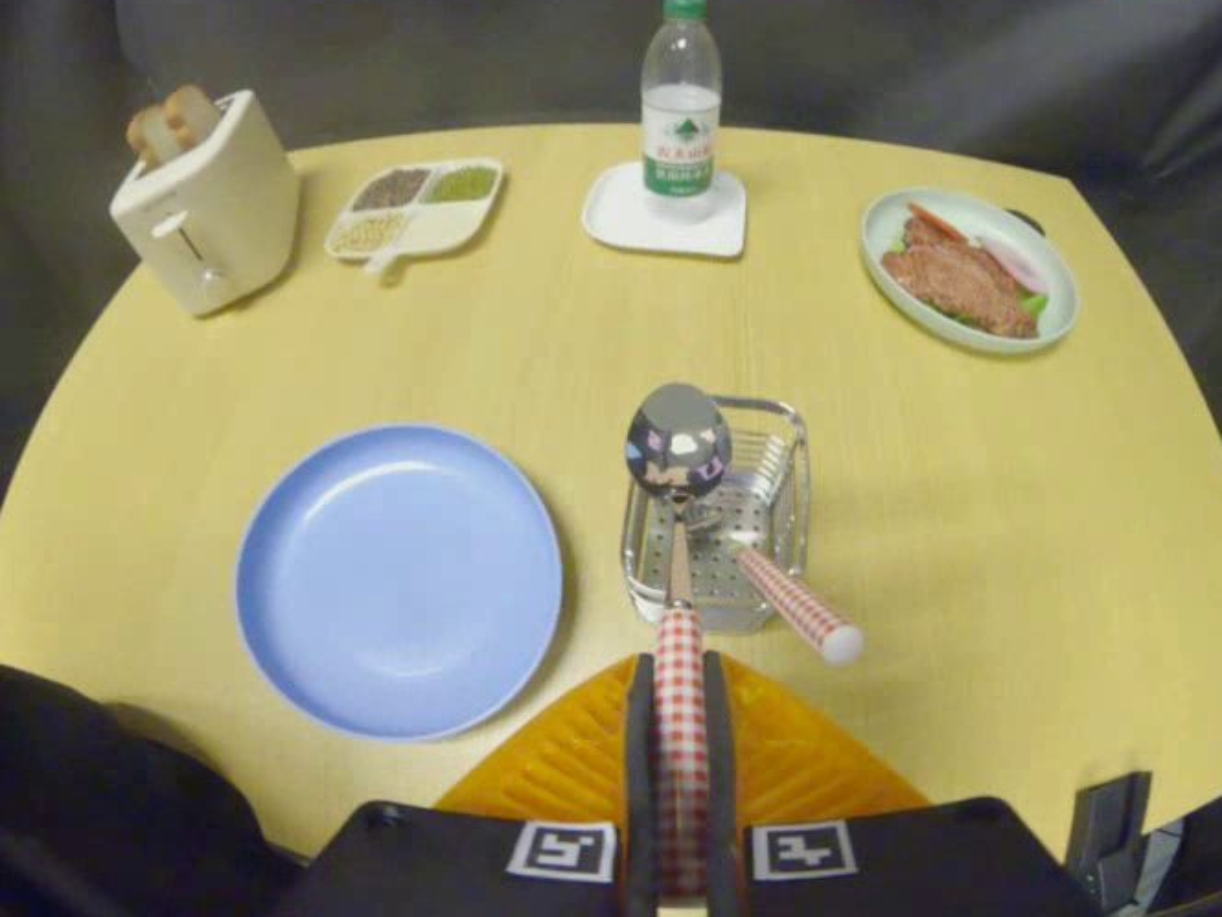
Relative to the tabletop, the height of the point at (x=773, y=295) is 0.0 centimetres.
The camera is 32.3 centimetres above the tabletop.
